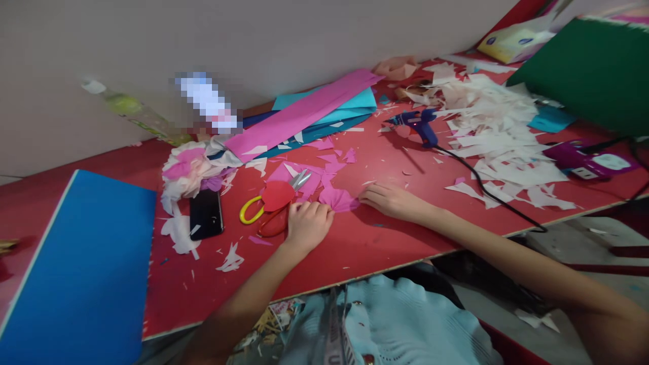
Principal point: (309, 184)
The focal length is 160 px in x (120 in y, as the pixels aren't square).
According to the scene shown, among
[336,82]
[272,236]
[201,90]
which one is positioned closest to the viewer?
[272,236]

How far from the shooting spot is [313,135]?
433 millimetres

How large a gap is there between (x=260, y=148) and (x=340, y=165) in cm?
22.2

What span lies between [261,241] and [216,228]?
11.1 cm

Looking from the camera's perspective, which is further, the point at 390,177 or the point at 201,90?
the point at 201,90

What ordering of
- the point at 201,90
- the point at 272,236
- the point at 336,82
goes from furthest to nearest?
1. the point at 336,82
2. the point at 201,90
3. the point at 272,236

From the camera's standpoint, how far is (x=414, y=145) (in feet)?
1.25

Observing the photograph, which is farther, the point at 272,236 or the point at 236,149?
the point at 236,149

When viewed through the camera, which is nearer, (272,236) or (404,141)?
(272,236)

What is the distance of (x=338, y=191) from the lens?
341mm

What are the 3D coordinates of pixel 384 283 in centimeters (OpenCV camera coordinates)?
(15.4, 26.9, 32.7)

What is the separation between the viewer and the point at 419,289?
307 mm

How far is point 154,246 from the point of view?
13.96 inches

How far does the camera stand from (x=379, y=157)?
374mm

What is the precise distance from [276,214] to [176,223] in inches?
9.45

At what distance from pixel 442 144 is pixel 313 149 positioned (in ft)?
1.00

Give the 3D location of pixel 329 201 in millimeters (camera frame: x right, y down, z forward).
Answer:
(41, 46, 332)

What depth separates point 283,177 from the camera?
0.38 meters

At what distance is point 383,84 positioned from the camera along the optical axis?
49.9 centimetres

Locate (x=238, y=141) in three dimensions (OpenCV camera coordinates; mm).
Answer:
(-195, -155, 435)

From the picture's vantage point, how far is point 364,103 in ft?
1.37

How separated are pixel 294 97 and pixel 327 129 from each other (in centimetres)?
20.2

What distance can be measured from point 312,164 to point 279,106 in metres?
0.27
